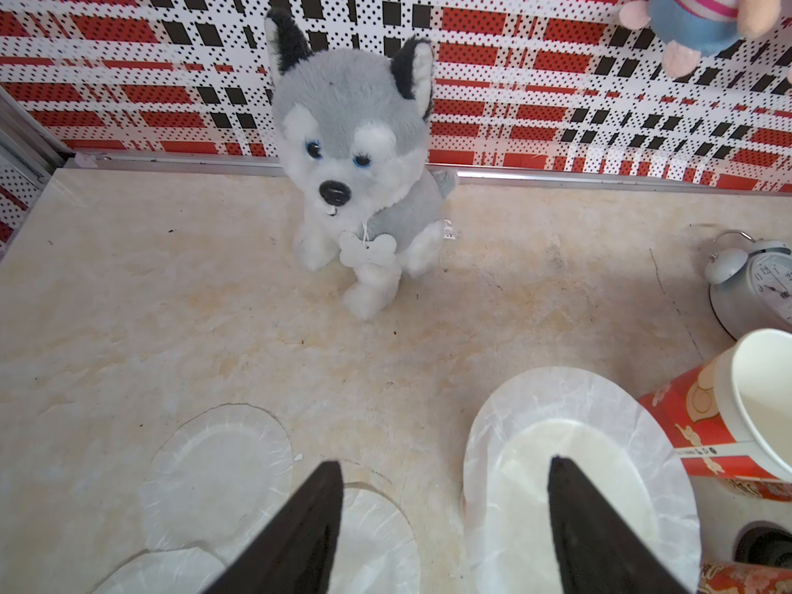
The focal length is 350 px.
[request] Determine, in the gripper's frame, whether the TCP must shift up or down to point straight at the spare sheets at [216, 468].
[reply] down
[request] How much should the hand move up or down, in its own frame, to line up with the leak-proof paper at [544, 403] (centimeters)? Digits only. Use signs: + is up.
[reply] -5.4
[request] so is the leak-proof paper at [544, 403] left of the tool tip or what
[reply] no
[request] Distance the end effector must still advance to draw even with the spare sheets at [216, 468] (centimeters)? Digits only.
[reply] 13.9
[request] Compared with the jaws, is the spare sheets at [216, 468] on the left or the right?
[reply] left
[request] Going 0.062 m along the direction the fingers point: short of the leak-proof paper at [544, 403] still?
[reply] yes
